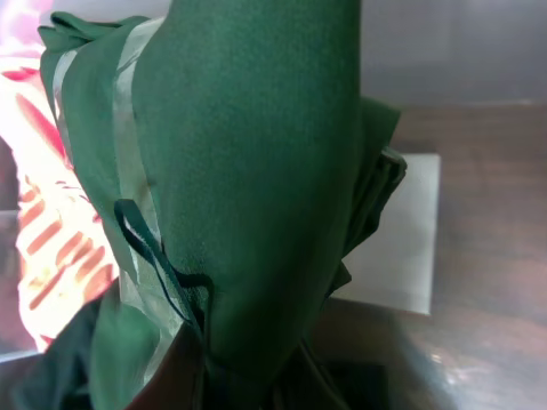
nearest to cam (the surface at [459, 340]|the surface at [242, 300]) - the surface at [242, 300]
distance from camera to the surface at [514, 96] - 6.3 inches
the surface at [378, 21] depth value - 7.3 inches
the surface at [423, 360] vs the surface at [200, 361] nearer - the surface at [200, 361]
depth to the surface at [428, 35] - 6.9 inches
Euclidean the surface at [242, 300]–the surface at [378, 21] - 6.7 inches
